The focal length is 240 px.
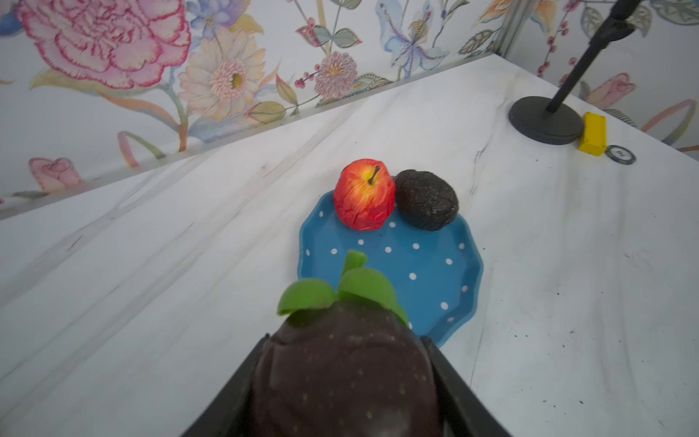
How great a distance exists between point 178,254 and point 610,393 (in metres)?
0.44

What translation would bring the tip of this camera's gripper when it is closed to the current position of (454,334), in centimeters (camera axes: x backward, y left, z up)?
(-14.4, -10.6, -6.1)

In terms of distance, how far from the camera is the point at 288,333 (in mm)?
68

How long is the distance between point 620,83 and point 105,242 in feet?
2.89

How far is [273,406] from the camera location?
0.06m

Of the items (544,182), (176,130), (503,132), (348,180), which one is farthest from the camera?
(503,132)

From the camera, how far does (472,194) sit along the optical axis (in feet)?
1.11

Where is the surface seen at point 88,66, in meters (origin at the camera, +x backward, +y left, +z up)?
(-0.288, 0.304, 0.161)

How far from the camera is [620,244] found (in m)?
0.30

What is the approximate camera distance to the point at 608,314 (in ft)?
0.82

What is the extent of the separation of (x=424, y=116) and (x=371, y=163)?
238mm

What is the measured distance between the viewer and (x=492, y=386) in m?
0.22

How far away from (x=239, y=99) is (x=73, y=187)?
0.27 metres

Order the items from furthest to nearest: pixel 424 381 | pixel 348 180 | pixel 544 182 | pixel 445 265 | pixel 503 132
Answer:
1. pixel 503 132
2. pixel 544 182
3. pixel 445 265
4. pixel 348 180
5. pixel 424 381

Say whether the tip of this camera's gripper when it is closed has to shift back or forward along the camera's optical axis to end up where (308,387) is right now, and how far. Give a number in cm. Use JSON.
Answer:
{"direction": "back", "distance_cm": 4.1}

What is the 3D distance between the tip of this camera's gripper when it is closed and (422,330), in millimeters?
165

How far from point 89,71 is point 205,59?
0.13m

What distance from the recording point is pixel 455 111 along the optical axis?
44.7 cm

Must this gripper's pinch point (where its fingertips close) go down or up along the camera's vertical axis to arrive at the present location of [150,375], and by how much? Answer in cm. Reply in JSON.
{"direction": "down", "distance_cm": 8.5}

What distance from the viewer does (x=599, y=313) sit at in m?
0.25

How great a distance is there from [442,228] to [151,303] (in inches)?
12.77

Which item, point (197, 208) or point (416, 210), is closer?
point (416, 210)

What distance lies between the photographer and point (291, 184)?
0.34 m

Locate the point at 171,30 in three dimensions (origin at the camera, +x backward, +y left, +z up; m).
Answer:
(-0.303, 0.217, 0.212)

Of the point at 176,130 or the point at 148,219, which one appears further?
the point at 176,130

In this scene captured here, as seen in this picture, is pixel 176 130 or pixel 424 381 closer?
pixel 424 381

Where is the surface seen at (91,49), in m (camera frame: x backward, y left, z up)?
(-0.281, 0.293, 0.176)
